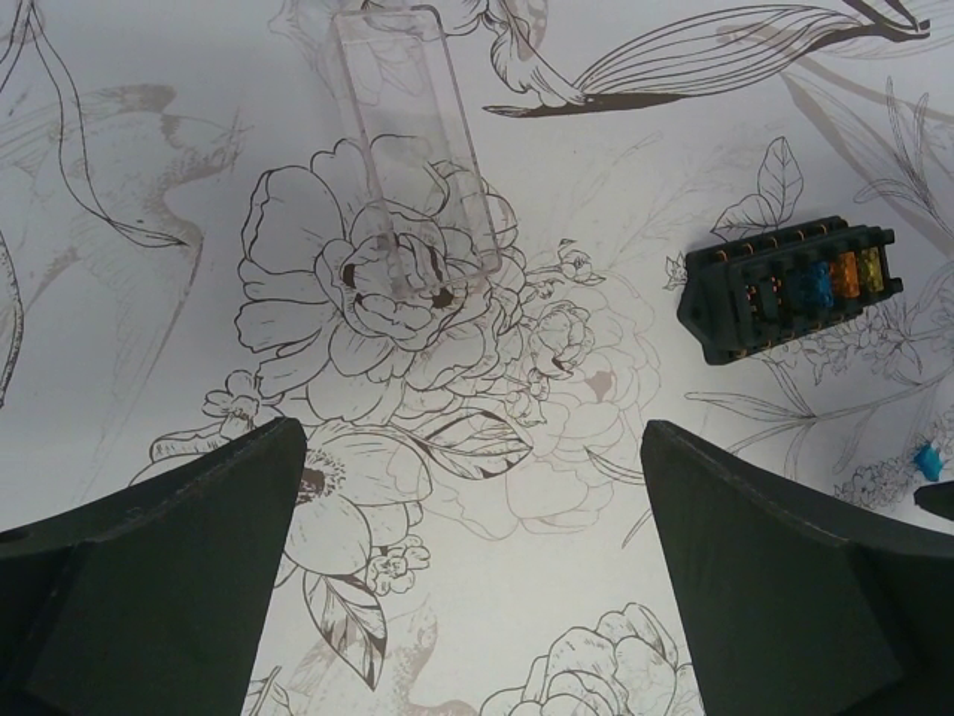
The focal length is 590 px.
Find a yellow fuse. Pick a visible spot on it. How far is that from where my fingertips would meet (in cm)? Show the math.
Where the fingertips would meet: at (453, 430), depth ≈ 15.0 cm
Yellow fuse: at (869, 260), depth ≈ 25.4 cm
Forward = object depth − fingertip depth = 25.4 − 15.0 = 10.4 cm
Right of the fingertips ≈ 17.8 cm
Down from the fingertips ≈ -6.2 cm
Distance = √(forward² + right² + down²) = √(10.4² + 17.8² + (-6.2)²) = 21.5 cm
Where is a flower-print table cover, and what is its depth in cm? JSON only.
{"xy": [474, 567], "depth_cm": 22.8}
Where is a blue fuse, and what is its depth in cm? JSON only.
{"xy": [929, 463], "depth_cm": 32.1}
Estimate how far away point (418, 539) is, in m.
0.220
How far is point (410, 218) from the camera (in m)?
0.216
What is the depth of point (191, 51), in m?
0.188
